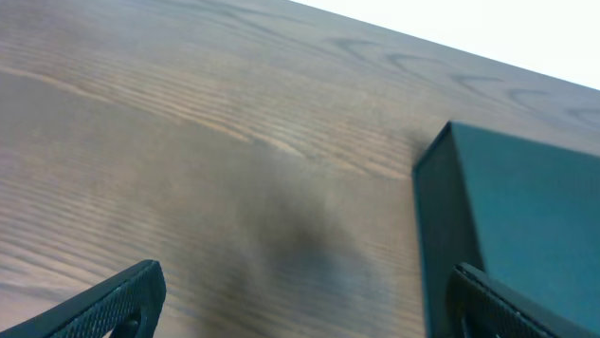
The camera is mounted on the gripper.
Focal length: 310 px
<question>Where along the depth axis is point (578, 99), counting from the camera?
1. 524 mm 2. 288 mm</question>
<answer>1. 524 mm</answer>
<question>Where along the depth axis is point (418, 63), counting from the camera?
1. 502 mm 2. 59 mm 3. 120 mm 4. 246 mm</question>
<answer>1. 502 mm</answer>
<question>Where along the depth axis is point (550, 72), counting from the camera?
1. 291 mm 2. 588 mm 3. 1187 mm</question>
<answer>2. 588 mm</answer>
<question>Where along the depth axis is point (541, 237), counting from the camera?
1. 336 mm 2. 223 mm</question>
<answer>2. 223 mm</answer>
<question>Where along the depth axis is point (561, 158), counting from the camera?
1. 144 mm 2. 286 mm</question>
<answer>2. 286 mm</answer>
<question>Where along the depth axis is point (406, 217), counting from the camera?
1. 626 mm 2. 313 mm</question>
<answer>2. 313 mm</answer>
